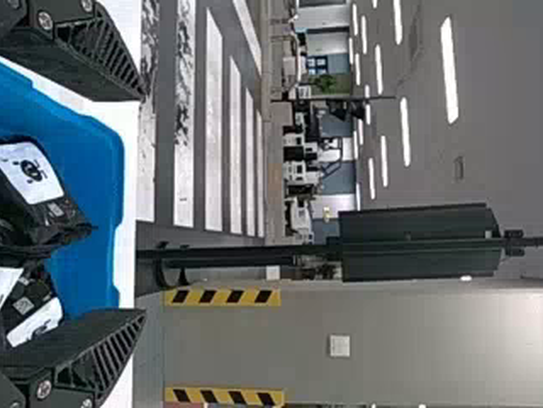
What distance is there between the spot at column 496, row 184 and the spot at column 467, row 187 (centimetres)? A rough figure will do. That's roughly 66 centimetres.
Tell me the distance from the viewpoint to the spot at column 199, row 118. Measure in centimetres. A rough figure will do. 334 centimetres.
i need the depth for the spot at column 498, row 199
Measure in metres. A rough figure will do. Estimated at 3.31 metres.
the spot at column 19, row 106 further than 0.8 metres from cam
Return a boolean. false
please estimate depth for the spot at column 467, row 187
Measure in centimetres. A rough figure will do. It's roughly 400 centimetres from the lens.
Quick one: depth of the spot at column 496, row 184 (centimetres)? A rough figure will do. Roughly 335 centimetres.
